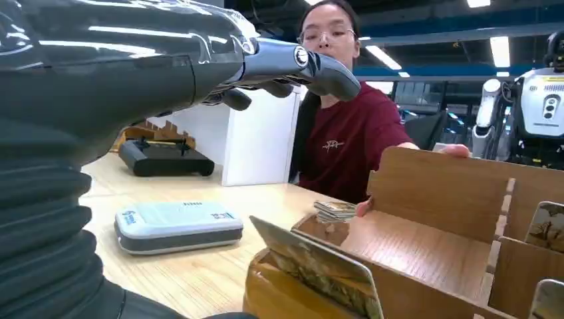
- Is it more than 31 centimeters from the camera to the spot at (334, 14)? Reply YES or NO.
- YES
